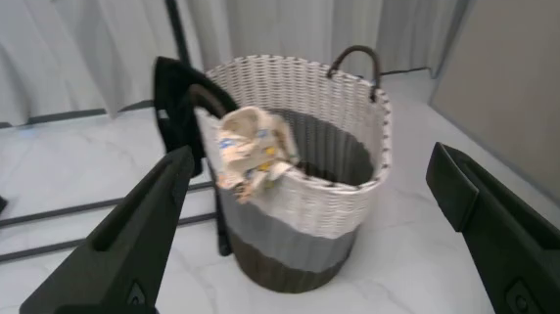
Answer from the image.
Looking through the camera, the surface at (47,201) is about 1054 millimetres away.
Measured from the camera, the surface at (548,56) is 941 millimetres away.
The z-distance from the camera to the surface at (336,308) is 747 millimetres.
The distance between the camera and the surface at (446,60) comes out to 1330 millimetres.
